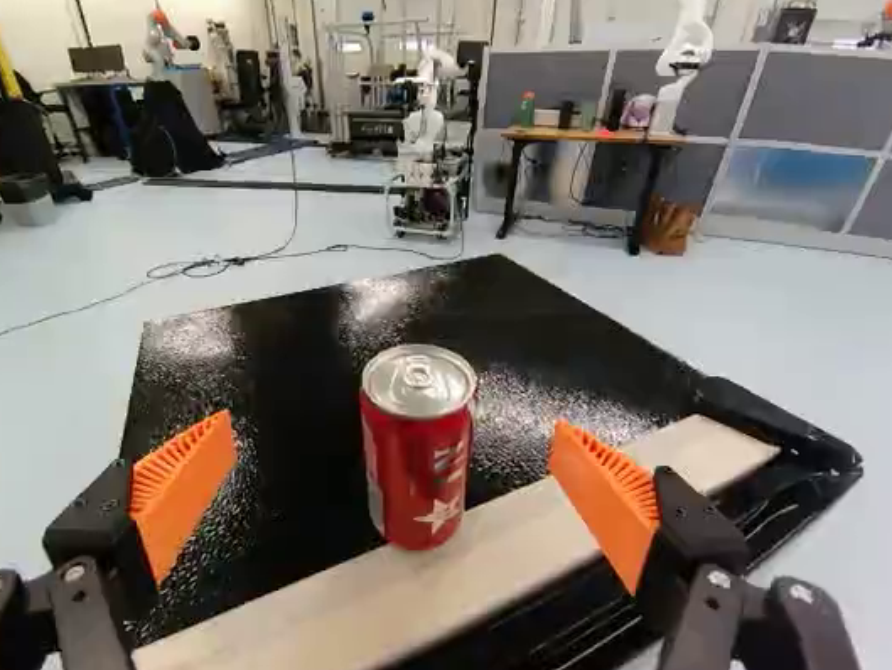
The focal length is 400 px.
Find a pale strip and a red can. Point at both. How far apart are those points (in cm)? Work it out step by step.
Pale strip: pixel (331, 630), depth ≈ 19.8 cm
Red can: pixel (417, 449), depth ≈ 19.3 cm
Gap in the image plane ≈ 10.0 cm
Depth gap = 19.8 − 19.3 = 0.5 cm
Total distance = √(gap in the image plane² + depth gap²) = √(10.0² + 0.5²) = 10.0 cm
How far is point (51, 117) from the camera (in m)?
5.33
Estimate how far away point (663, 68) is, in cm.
211.4
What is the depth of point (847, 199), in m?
2.64
